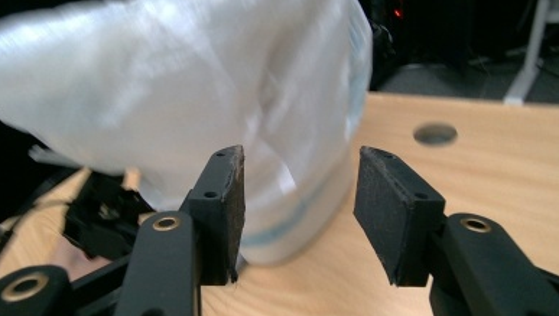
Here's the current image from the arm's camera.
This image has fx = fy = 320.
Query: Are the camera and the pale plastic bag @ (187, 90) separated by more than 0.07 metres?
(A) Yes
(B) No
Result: A
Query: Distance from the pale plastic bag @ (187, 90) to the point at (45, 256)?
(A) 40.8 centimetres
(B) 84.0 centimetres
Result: A
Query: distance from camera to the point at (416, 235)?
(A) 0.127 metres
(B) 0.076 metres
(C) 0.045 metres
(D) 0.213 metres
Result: B
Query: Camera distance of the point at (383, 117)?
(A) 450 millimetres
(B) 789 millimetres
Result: A
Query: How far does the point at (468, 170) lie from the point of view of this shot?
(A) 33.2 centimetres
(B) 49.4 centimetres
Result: A
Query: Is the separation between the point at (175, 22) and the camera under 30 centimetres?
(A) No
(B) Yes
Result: B
